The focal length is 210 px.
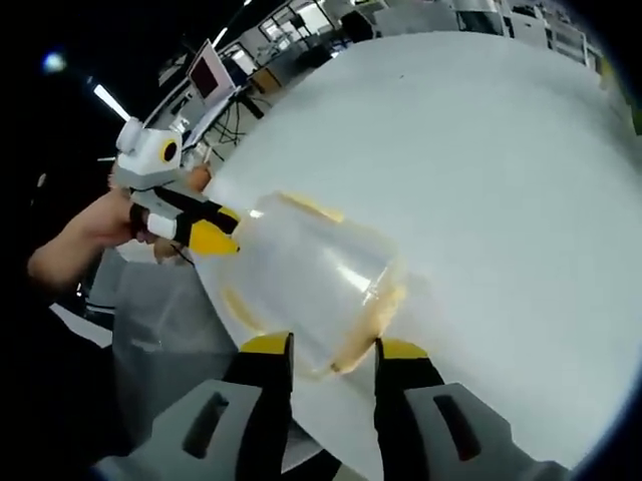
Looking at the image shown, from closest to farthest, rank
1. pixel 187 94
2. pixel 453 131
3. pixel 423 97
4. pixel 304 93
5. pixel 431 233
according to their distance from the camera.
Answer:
pixel 431 233
pixel 453 131
pixel 423 97
pixel 304 93
pixel 187 94

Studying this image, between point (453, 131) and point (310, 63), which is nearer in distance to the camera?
point (453, 131)

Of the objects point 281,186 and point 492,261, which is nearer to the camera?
point 492,261

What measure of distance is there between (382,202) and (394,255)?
6.6 cm

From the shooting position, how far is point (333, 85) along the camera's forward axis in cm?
48.7

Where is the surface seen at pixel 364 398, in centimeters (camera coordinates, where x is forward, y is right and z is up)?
(15.0, 3.2, -13.7)

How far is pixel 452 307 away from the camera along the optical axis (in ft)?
0.493

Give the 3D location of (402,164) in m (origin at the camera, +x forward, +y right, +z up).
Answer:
(0.240, 0.092, 0.098)

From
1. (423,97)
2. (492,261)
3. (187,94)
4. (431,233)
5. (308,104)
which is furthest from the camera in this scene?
(187,94)

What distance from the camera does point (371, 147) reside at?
0.282 metres

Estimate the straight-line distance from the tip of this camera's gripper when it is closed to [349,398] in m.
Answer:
0.090

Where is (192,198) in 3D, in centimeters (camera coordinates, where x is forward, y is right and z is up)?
(21.4, -16.5, 5.4)

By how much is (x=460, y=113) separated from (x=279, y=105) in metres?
0.635

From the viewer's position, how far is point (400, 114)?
0.935ft

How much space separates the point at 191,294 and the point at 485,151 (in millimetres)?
531

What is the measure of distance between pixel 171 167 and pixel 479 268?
1.093 feet

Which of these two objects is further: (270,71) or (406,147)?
(270,71)

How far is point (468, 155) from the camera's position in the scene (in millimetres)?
197

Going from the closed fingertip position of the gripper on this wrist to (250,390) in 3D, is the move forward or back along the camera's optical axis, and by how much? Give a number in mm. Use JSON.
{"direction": "back", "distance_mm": 74}

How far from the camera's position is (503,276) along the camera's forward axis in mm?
135

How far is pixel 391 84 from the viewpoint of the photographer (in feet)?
1.137

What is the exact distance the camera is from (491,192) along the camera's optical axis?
0.550 feet

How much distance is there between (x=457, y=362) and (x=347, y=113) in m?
0.429

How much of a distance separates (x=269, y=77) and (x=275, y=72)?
0.687ft

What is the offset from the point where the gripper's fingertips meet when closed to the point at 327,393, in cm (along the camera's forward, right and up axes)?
(3.9, -1.3, -8.8)

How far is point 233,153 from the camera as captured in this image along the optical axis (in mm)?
620

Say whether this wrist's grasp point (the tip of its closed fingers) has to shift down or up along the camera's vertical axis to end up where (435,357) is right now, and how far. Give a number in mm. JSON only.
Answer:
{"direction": "down", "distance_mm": 37}
